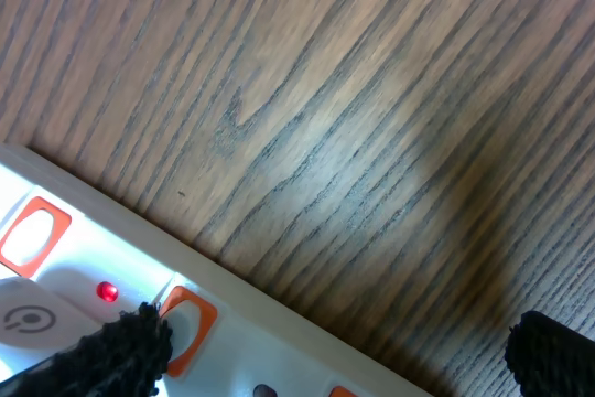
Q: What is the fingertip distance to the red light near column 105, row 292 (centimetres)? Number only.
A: 7.1
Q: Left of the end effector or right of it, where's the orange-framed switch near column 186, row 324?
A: left
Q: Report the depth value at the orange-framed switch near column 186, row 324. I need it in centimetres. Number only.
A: 10.1
